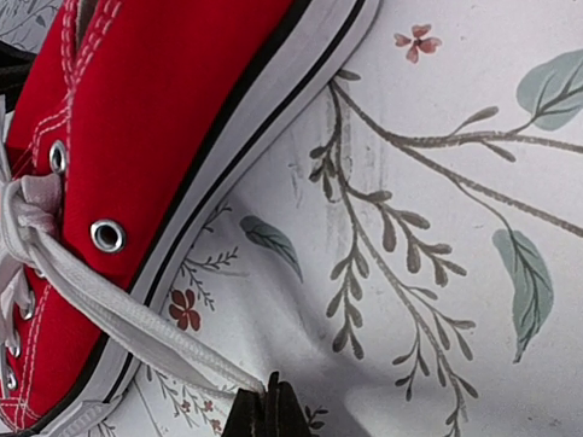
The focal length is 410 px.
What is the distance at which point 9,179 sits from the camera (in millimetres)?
106

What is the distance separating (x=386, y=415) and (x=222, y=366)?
40mm

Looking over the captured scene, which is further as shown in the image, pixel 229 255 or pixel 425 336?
pixel 229 255

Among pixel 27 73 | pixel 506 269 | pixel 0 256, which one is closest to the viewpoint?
pixel 506 269

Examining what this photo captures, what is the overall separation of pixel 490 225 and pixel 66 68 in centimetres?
10.9

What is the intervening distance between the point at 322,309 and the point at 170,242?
0.043 meters

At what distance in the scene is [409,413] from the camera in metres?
0.086

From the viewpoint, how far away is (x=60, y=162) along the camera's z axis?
0.320ft

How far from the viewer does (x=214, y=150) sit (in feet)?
0.299

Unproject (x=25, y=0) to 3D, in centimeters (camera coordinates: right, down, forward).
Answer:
(-21.6, -17.6, 25.2)

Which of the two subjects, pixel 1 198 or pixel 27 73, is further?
pixel 27 73

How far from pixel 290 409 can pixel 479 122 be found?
2.90 inches

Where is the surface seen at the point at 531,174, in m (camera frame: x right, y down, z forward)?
(0.051, -0.008, 0.077)

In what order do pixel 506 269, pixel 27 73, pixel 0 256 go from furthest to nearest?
pixel 27 73, pixel 0 256, pixel 506 269

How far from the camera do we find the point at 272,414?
8.2 cm

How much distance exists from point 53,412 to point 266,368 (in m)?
0.077

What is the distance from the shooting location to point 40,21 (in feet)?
0.731

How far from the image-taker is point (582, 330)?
0.068 meters

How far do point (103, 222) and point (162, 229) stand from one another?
0.052ft

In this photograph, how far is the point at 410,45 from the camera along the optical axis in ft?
0.302

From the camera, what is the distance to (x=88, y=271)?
0.290 feet

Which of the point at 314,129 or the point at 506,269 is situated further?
the point at 314,129

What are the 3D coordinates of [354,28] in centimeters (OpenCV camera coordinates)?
(1.6, -4.6, 9.2)
